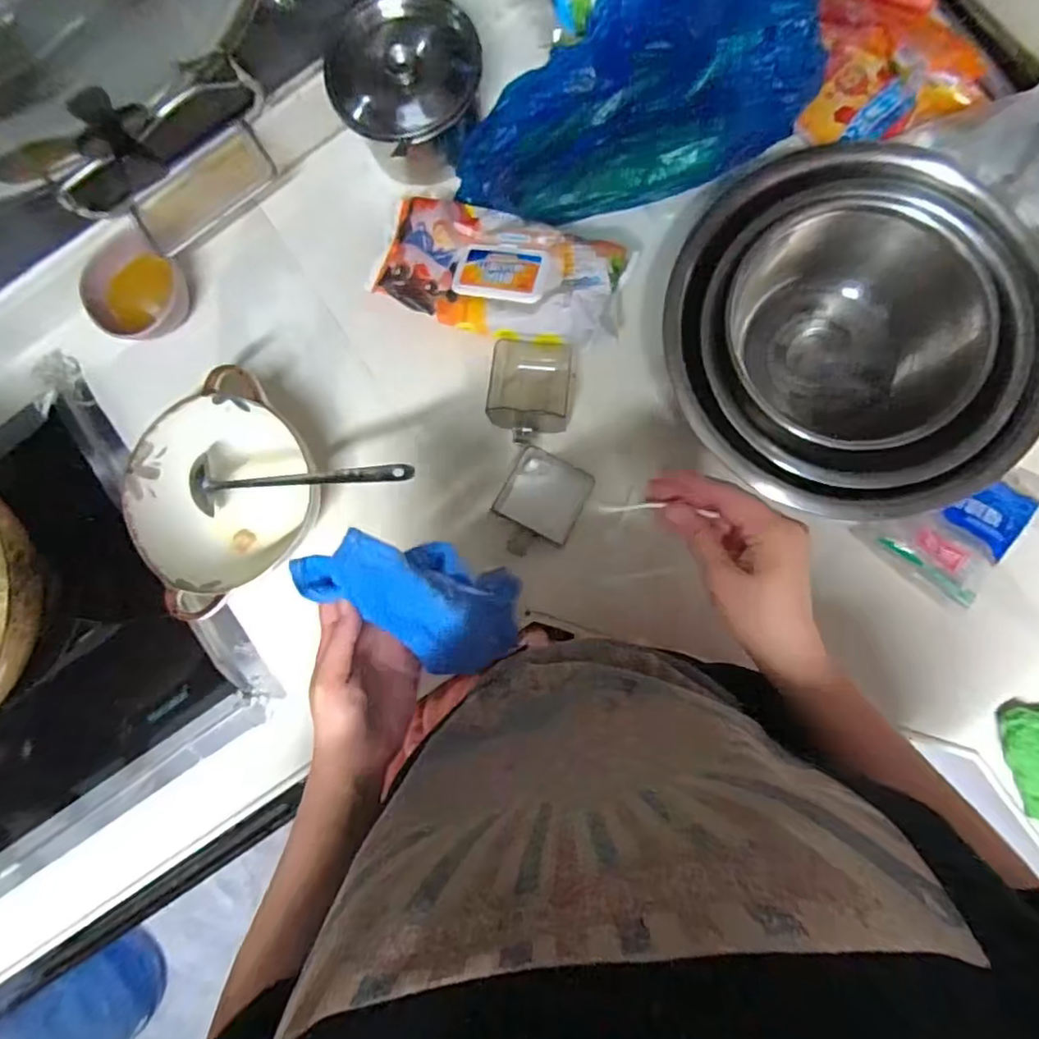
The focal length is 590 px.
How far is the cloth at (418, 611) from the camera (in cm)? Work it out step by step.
Edge pixels: (293, 560), (504, 656)
Real size ≈ 17.7 cm
Size in the image = sqrt((504 - 293)^2 + (656 - 560)^2) = 232 px
Distance = focal length * real size / size in the image = 590 * 17.7 / 232 = 45.0 cm
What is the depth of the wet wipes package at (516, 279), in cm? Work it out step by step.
Edge pixels: (383, 257), (618, 319)
Real size ≈ 25.5 cm
Size in the image = sqrt((618 - 383)^2 + (319 - 257)^2) = 243 px
Distance = focal length * real size / size in the image = 590 * 25.5 / 243 = 61.9 cm
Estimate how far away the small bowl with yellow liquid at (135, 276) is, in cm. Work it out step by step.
Edge pixels: (92, 254), (181, 325)
Real size ≈ 12.6 cm
Size in the image = sqrt((181 - 92)^2 + (325 - 254)^2) = 114 px
Distance = focal length * real size / size in the image = 590 * 12.6 / 114 = 65.2 cm
